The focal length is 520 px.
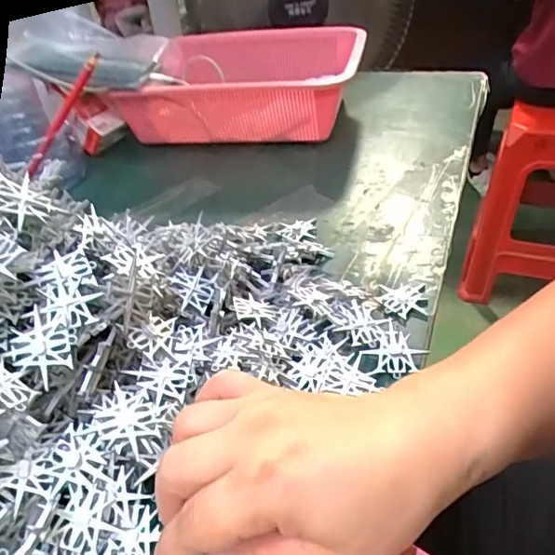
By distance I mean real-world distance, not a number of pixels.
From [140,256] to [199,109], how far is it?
317 millimetres

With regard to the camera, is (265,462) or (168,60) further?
(168,60)

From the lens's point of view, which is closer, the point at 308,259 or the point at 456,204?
the point at 308,259

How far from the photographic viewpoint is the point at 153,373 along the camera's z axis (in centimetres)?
29.1

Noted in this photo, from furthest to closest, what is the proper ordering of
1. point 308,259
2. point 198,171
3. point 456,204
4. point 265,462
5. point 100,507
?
point 198,171 → point 456,204 → point 308,259 → point 100,507 → point 265,462

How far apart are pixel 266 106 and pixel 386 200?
172 millimetres

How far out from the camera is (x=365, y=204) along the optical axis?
488mm

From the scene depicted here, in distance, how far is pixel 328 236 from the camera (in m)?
0.454

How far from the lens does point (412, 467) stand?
19.3 cm

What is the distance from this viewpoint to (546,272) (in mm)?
1311

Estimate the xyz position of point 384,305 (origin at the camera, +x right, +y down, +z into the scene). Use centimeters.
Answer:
(7.6, 2.0, 37.3)

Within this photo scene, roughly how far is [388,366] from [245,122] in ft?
1.165

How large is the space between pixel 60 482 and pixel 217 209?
0.303 meters

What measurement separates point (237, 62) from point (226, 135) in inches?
7.67

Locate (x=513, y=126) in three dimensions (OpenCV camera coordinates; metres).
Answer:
(0.541, -0.347, 1.197)

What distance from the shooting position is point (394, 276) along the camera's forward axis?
0.400 metres

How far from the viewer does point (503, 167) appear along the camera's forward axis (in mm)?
1208

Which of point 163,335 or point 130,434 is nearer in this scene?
point 130,434

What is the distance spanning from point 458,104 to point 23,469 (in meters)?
0.617

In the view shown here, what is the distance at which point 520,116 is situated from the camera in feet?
4.034

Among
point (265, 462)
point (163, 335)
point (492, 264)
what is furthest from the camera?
point (492, 264)

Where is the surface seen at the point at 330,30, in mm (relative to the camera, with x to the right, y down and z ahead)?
(65, -307, 648)

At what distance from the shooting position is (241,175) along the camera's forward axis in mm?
558
